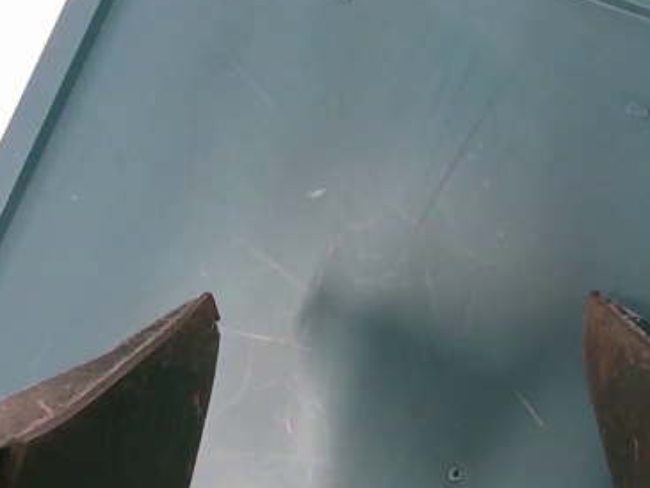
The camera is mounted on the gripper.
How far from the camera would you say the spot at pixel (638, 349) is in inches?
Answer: 4.4 inches
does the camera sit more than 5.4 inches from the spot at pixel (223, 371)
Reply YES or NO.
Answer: YES
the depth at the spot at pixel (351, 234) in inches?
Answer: 6.8 inches
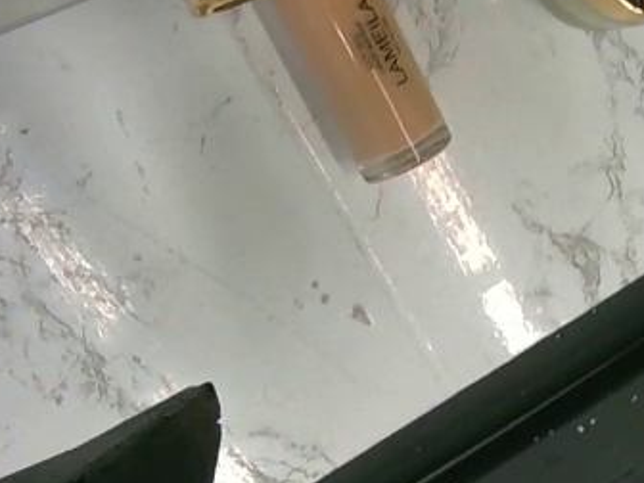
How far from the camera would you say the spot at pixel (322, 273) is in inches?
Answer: 10.5 inches
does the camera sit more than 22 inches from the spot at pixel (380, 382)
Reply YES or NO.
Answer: NO
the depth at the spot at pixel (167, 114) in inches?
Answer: 9.9 inches
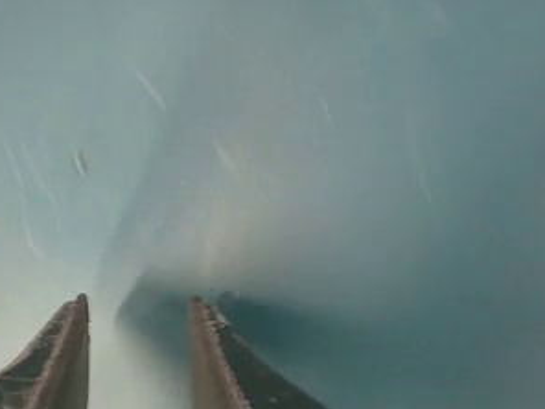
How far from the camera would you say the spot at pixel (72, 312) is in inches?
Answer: 5.2 inches
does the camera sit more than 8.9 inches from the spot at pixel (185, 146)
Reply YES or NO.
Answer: NO
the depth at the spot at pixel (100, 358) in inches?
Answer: 6.4 inches
